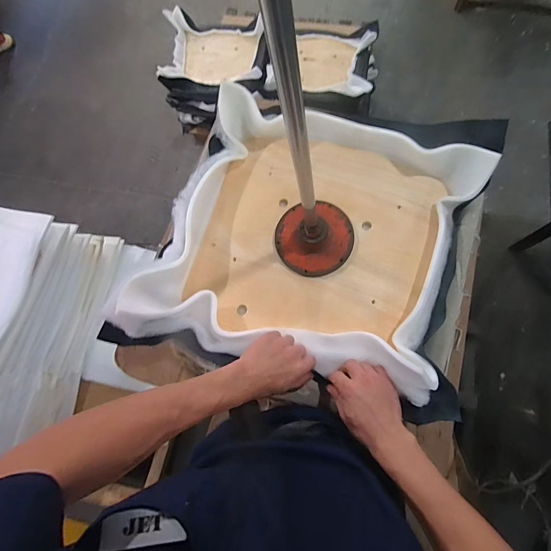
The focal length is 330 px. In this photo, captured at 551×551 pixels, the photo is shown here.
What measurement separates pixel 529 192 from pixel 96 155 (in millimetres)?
2513

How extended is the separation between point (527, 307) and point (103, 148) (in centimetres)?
247.5

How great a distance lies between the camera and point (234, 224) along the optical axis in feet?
2.179

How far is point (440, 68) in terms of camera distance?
1.982 m

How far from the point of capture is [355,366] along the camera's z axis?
19.90 inches

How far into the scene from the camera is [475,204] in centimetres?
56.7

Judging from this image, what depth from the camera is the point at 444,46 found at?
2.005 m

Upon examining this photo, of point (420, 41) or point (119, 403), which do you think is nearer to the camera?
point (119, 403)

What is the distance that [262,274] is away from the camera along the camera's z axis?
2.048 ft

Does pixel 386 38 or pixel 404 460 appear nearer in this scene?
pixel 404 460

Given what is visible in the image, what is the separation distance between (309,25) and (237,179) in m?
1.931

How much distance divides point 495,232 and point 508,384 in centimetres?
82.3

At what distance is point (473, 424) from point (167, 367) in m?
1.413

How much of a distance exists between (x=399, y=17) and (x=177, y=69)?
1626 millimetres

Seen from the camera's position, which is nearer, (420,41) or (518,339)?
(518,339)

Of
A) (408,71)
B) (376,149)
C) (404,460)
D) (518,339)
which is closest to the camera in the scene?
(404,460)

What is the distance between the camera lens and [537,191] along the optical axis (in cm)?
164.2

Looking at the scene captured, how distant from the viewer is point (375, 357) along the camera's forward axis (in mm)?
520

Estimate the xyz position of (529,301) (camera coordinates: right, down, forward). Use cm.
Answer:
(128.0, 13.1, 153.9)

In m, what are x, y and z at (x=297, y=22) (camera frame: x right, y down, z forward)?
(0.147, -1.678, 2.031)

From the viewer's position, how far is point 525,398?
5.001ft

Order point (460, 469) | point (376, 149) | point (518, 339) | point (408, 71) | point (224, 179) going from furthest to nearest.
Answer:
1. point (408, 71)
2. point (518, 339)
3. point (460, 469)
4. point (224, 179)
5. point (376, 149)

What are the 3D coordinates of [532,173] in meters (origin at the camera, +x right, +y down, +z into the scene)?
(1.471, -0.585, 1.676)
